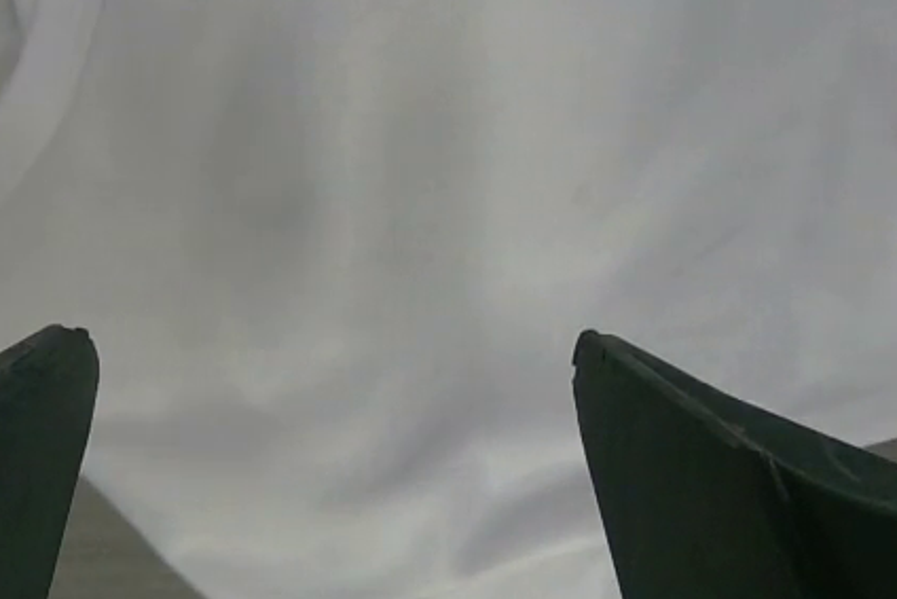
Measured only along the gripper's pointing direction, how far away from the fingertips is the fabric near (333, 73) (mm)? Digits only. 108
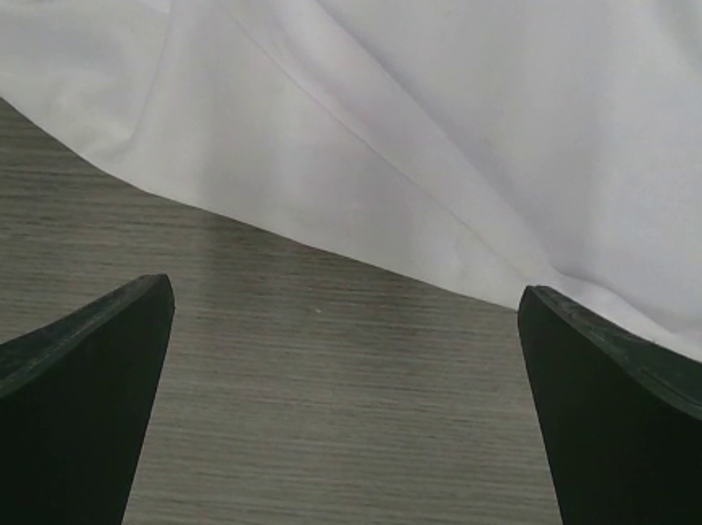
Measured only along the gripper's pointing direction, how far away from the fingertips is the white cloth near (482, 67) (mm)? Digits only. 119
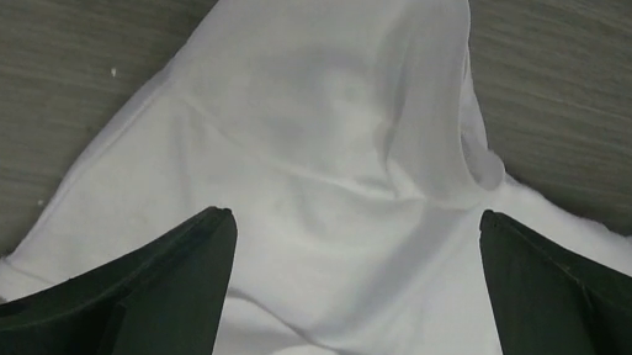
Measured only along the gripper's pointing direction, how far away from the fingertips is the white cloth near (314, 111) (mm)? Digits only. 87
